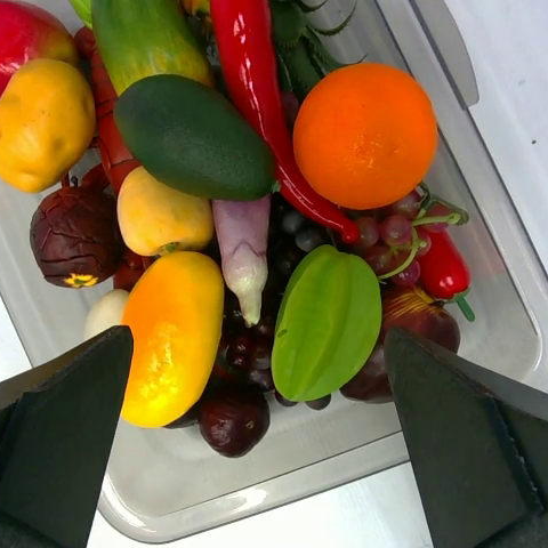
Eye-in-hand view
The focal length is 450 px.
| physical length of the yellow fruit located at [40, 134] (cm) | 9.0 |
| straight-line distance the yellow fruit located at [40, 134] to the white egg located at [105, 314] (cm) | 12.5 |
